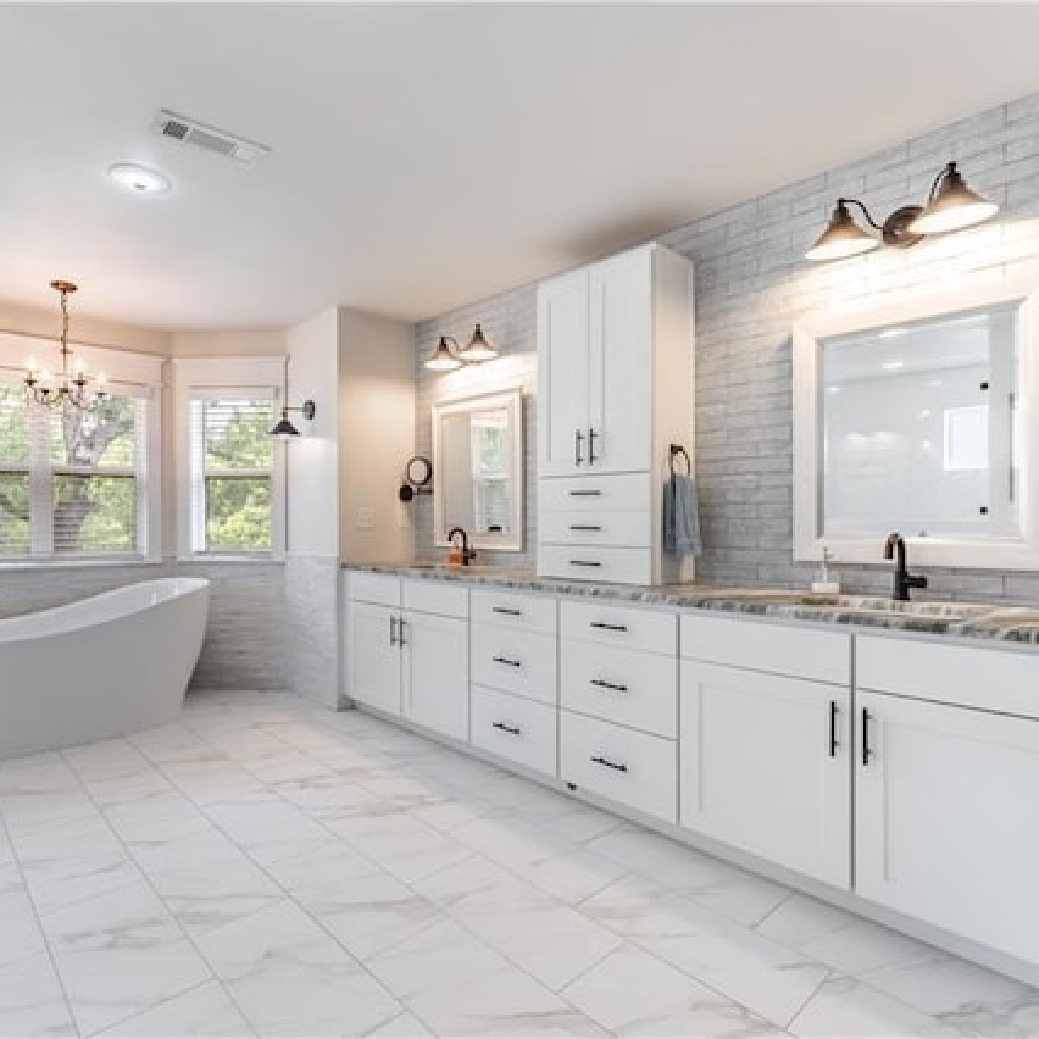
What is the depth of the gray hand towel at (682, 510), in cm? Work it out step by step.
Edge pixels: (683, 473), (682, 558)
Actual size ~ 35.8 cm
Apparent size = sqrt((683 - 682)**2 + (558 - 473)**2) = 85 px
Focal length ~ 730 px
Depth = focal length * actual size / apparent size = 730 * 35.8 / 85 = 307.5 cm
